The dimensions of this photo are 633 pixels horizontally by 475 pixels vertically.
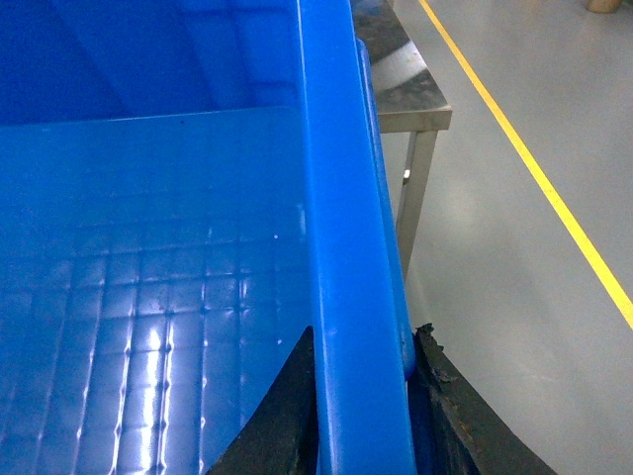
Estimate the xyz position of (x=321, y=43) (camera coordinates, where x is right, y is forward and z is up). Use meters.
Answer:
(0.000, 0.097, 0.050)

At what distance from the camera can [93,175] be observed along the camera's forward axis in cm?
27.5

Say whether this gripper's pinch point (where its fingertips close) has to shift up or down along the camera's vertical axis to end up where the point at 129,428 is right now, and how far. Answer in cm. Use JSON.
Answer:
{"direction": "down", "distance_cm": 7.6}

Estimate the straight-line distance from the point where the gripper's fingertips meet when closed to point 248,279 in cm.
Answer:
15.3

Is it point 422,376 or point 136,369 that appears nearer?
point 422,376

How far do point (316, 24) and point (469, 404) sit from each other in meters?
0.093

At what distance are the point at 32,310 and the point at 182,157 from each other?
0.134 meters

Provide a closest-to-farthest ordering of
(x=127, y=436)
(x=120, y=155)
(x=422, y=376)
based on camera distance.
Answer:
(x=422, y=376) < (x=127, y=436) < (x=120, y=155)

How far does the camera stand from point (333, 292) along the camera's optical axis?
0.247ft

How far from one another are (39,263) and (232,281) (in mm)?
128

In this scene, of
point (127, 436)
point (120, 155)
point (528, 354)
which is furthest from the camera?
point (528, 354)

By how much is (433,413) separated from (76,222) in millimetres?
271

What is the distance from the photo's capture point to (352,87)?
0.091 meters

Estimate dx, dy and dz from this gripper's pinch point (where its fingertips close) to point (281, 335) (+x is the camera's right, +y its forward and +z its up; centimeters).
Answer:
(-3.3, 12.8, -2.9)

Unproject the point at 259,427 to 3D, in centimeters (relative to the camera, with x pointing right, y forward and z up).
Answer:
(-1.0, 6.4, -3.0)

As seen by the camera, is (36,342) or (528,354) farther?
(528,354)

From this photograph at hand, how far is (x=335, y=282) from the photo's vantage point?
76mm

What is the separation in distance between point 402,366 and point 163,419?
18.7 centimetres

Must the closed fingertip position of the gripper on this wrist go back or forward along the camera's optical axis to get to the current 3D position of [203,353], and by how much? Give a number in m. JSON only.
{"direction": "forward", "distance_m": 0.127}

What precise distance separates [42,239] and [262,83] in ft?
0.585

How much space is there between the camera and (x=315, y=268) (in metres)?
0.077

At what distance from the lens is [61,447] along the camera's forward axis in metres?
0.209

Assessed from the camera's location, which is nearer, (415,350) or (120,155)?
(415,350)

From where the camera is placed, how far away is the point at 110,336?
0.234 m

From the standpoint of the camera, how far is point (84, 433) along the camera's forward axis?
0.212m

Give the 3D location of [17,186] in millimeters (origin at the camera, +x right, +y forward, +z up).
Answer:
(-211, 272, 41)

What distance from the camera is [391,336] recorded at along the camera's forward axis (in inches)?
2.90
